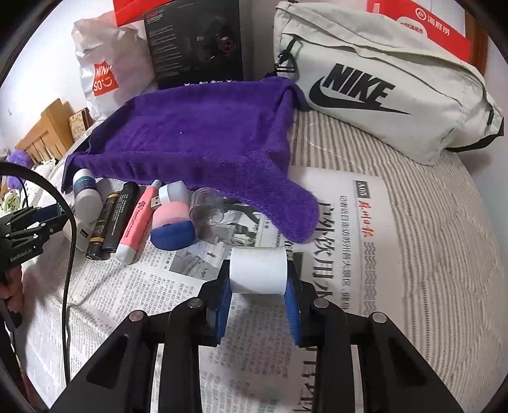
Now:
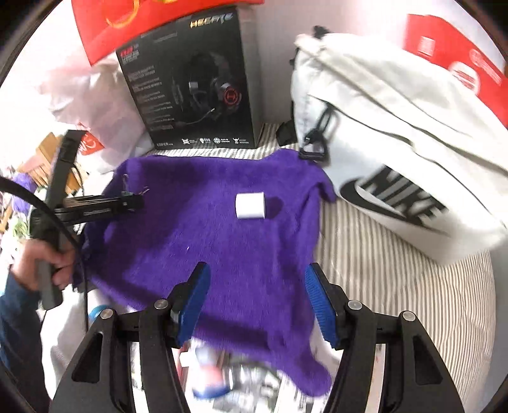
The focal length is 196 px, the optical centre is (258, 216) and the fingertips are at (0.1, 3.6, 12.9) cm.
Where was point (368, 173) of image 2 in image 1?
[327, 73]
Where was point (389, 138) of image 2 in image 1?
[339, 50]
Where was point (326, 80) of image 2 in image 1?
[294, 24]
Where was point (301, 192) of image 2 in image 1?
[277, 94]
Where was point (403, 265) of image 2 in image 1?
[376, 151]
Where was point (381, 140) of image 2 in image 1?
[333, 52]
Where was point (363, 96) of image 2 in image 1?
[320, 31]
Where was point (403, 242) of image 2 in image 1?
[373, 137]
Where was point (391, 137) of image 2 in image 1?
[340, 50]
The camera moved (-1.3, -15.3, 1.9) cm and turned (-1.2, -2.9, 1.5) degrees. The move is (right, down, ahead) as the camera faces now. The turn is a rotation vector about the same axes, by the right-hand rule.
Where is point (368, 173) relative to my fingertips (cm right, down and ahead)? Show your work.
In image 1: (327, 73)
Lens distortion: too large to triangulate
Estimated depth ≈ 16.9 cm
Right of the camera ≈ 11.0 cm
Down from the camera ≈ -4.2 cm
From the fingertips = (right, down, depth) - fingertips = (11.0, -4.2, 16.9) - (0.1, 3.6, 12.9) = (10.9, -7.8, 4.0) cm
Between the fingers? no
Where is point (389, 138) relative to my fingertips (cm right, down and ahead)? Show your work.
In image 1: (339, 50)
Lens distortion: too large to triangulate
Estimated depth ≈ 14.2 cm
Right of the camera ≈ 12.2 cm
Down from the camera ≈ -7.3 cm
From the fingertips = (right, down, depth) - fingertips = (12.2, -7.3, 14.2) - (0.1, 3.6, 12.9) = (12.1, -10.9, 1.3) cm
Between the fingers? no
